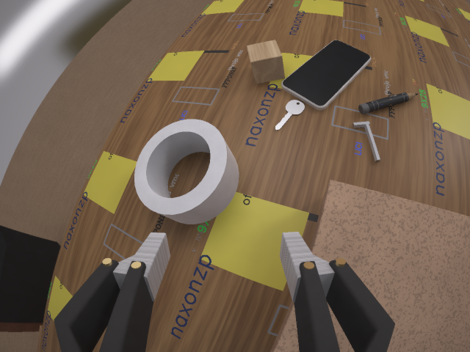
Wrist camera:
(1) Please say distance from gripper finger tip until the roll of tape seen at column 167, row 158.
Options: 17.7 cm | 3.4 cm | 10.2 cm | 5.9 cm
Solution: 17.7 cm
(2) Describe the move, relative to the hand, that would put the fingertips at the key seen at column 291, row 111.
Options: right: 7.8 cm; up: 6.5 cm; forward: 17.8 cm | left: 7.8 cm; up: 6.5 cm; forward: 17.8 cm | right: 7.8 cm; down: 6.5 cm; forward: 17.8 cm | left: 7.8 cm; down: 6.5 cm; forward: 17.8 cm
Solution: right: 7.8 cm; up: 6.5 cm; forward: 17.8 cm
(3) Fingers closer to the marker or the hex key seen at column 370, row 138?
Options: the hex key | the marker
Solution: the hex key
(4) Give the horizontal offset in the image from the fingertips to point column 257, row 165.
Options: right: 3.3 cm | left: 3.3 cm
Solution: right: 3.3 cm
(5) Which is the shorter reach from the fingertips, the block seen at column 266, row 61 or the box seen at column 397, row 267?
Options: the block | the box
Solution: the box
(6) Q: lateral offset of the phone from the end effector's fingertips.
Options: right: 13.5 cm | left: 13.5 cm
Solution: right: 13.5 cm
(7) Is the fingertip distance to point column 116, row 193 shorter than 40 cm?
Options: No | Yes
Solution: Yes
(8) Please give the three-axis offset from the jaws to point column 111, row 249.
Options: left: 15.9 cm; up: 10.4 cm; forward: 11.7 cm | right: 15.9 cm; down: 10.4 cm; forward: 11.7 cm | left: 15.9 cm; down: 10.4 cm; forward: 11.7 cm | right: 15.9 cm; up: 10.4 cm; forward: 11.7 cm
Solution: left: 15.9 cm; down: 10.4 cm; forward: 11.7 cm
